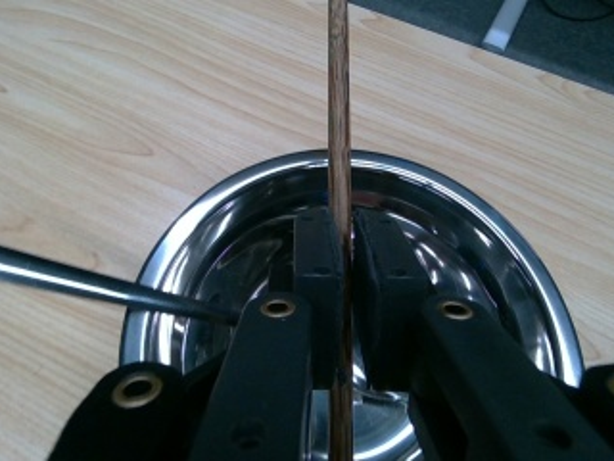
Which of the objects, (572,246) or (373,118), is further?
(373,118)

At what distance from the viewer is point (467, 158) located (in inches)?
9.05

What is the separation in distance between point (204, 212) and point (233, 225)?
12mm

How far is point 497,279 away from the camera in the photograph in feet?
0.483

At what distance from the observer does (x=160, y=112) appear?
0.770ft

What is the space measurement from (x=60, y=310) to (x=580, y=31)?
166.5cm

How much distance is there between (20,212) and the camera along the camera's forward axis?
199 mm

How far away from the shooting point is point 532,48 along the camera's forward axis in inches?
50.24

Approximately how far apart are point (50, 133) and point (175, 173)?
0.074 m

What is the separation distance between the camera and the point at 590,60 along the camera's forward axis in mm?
1268

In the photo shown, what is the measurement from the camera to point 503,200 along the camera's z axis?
0.712 feet

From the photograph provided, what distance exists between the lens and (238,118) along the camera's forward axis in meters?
0.236

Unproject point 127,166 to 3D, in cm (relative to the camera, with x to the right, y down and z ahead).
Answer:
(-9.3, -3.3, 21.5)

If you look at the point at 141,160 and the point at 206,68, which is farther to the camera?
the point at 206,68

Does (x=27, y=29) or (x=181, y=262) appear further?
(x=27, y=29)

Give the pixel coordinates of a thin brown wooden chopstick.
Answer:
[338, 116]

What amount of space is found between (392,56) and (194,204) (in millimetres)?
187

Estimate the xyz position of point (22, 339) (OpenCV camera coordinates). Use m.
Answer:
(-0.117, 0.044, 0.170)
